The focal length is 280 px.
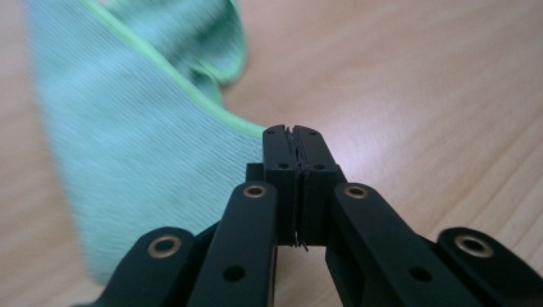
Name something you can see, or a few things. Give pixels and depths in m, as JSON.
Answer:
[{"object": "cloth", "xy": [140, 154], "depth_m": 0.155}]

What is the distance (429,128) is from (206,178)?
13.8 centimetres

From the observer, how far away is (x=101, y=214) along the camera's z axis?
13.7cm

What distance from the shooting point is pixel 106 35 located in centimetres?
16.8

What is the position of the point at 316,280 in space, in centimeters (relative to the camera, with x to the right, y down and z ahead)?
(2.1, 6.0, 13.1)

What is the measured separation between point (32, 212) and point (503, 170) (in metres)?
0.262

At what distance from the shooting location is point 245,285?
0.160 feet

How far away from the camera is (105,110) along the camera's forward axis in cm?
16.2

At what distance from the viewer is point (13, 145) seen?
166 millimetres

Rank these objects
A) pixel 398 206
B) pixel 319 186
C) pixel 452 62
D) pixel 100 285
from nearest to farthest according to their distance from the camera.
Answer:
pixel 319 186
pixel 100 285
pixel 398 206
pixel 452 62

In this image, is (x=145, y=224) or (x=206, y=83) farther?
(x=206, y=83)

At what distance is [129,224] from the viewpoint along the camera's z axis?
0.135 m

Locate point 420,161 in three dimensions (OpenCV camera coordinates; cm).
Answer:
(8.7, 0.5, 16.1)

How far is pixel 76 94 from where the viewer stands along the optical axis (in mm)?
166

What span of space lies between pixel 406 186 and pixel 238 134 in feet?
0.320

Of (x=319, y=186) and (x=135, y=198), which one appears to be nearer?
(x=319, y=186)

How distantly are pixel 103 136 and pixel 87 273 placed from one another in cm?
7.3

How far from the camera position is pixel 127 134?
0.522 ft
